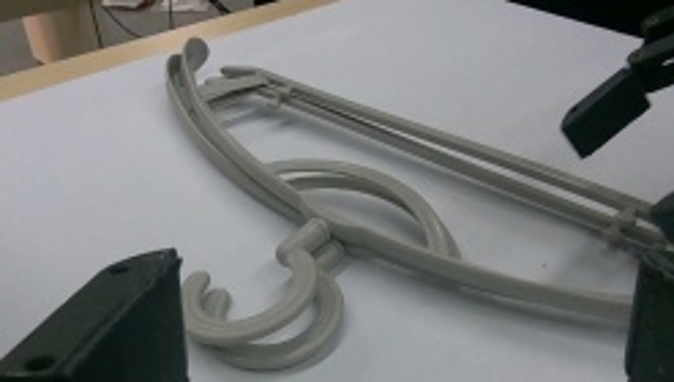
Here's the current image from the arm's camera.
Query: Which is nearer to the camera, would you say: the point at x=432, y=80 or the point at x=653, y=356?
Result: point at x=653, y=356
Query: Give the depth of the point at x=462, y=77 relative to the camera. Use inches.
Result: 19
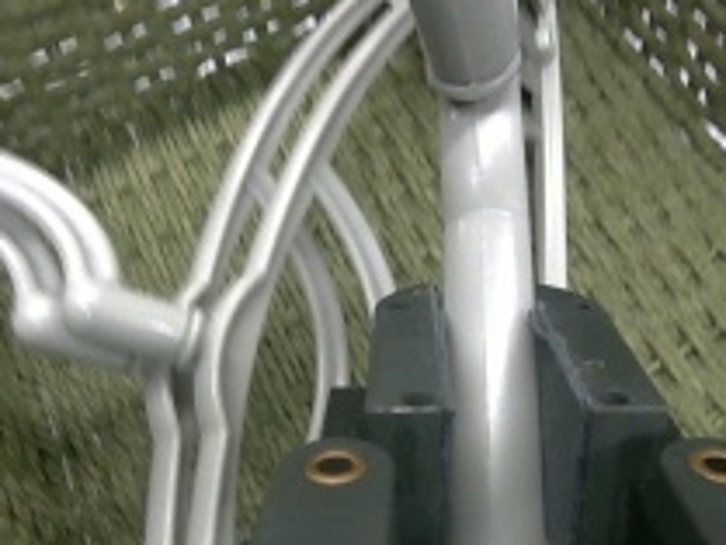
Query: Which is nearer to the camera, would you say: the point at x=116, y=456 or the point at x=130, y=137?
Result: point at x=116, y=456
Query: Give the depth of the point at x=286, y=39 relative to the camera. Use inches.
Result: 12
